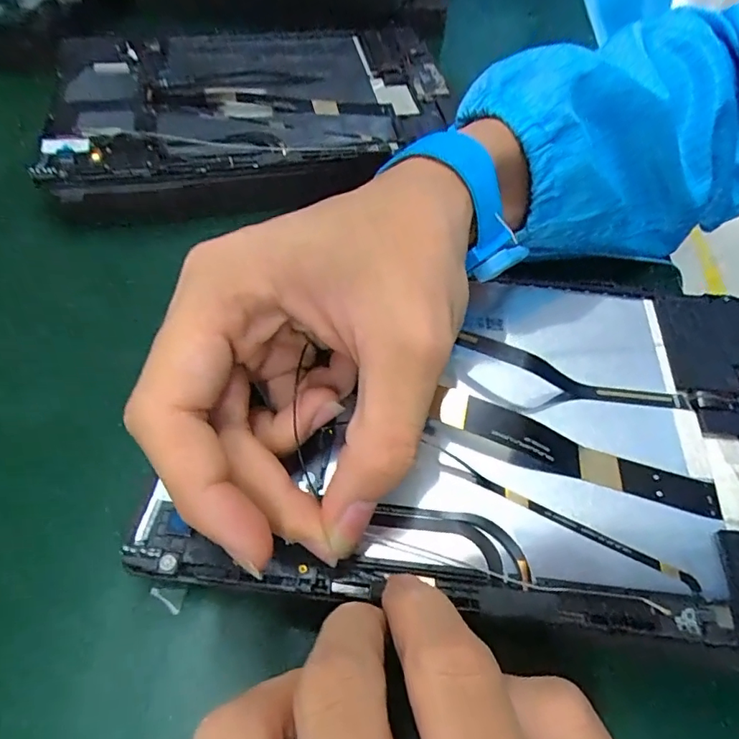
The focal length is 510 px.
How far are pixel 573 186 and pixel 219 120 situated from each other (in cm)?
20.6

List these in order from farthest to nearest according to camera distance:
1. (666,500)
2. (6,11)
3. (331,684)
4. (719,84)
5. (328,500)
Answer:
(6,11) > (719,84) > (666,500) > (328,500) > (331,684)

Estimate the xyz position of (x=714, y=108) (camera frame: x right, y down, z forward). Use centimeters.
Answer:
(17.0, -12.9, 25.1)

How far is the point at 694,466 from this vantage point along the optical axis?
0.19 metres

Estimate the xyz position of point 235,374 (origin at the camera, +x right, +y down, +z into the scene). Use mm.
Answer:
(-41, 1, 156)

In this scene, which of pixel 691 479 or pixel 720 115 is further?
pixel 720 115

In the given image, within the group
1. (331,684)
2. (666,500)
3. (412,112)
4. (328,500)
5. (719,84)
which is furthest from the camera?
(412,112)

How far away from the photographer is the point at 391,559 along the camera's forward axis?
0.551 ft

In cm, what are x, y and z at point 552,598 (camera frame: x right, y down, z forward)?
(5.8, 7.3, 16.3)

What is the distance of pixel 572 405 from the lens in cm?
20.9

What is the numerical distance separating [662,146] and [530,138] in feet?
0.28

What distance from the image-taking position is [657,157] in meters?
0.24

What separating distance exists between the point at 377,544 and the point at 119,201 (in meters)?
0.23

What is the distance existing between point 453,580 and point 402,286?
0.312 ft

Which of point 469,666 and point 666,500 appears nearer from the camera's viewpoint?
point 469,666

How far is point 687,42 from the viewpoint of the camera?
0.841 feet

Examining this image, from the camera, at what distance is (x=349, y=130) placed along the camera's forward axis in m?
0.30

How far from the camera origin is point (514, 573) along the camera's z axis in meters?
0.17

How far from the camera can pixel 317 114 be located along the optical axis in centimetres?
31.3

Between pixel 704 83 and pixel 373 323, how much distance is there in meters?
0.23

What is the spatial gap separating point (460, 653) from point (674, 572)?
4.14 inches

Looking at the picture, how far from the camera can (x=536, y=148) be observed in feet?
0.67

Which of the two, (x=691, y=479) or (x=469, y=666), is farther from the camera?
(x=691, y=479)
